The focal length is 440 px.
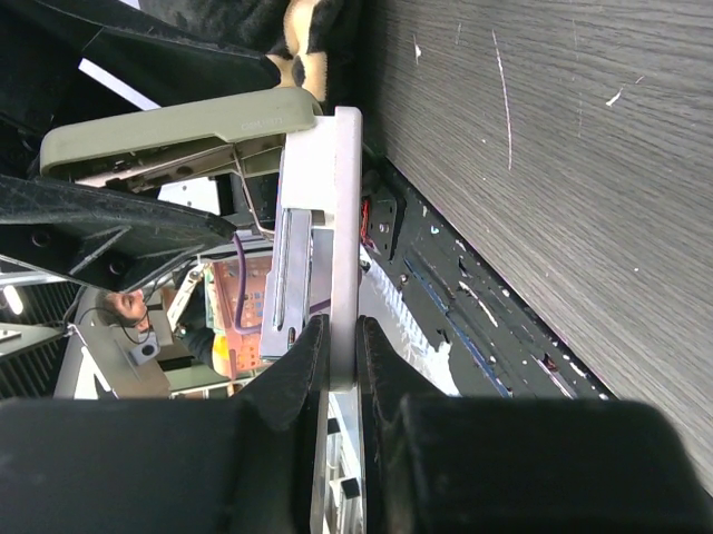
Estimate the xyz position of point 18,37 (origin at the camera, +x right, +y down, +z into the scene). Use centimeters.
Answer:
(-13.0, -9.2, 17.0)

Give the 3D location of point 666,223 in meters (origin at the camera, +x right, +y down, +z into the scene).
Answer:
(0.122, -0.019, 0.167)

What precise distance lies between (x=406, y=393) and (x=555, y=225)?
0.575 ft

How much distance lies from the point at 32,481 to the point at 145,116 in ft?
0.50

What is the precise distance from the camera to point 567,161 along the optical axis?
0.685 ft

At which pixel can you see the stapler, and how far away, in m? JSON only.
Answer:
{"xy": [189, 122], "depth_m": 0.155}

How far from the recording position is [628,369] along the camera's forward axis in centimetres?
19.1

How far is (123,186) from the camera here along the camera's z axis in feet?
0.54

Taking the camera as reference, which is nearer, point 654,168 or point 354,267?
point 354,267

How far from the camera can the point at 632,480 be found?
0.100ft

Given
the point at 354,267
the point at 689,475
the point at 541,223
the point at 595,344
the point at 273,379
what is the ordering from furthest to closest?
the point at 541,223 → the point at 595,344 → the point at 354,267 → the point at 273,379 → the point at 689,475

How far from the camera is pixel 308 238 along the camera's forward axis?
151 millimetres

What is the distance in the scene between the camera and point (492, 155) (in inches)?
10.36

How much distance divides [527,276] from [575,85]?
0.10 meters

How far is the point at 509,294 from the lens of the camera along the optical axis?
0.27 meters

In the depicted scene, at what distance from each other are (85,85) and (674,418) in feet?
0.94

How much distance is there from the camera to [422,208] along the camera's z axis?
14.17 inches

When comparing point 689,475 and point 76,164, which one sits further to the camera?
point 76,164
